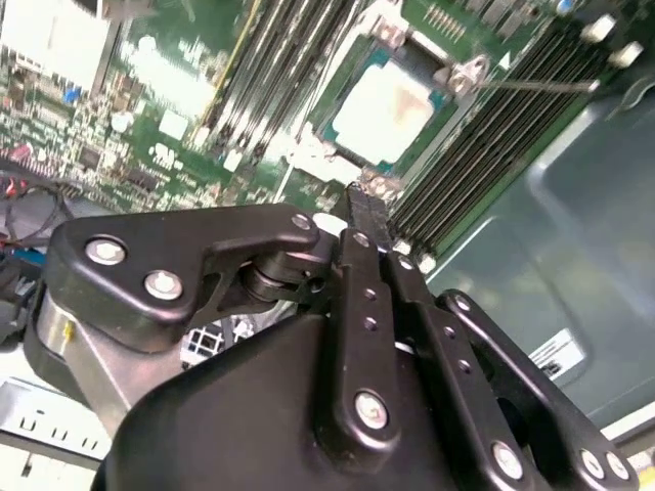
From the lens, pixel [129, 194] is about 0.252 m away.
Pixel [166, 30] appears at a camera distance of 0.200 m.
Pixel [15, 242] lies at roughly 0.245 m from the camera.
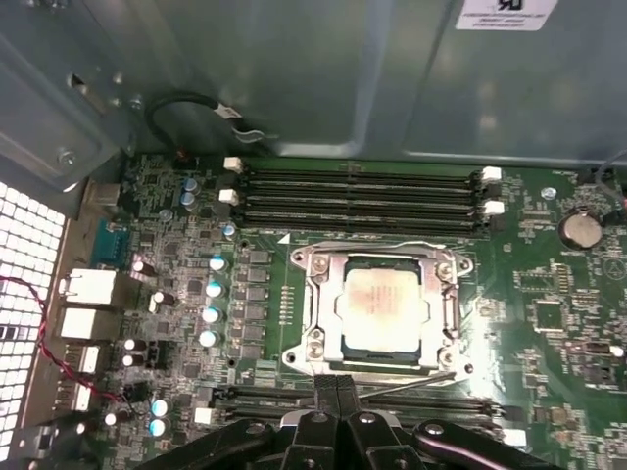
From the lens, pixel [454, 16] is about 0.136 m away.
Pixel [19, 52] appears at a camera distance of 0.130 m.
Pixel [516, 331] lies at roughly 0.209 m from the camera.
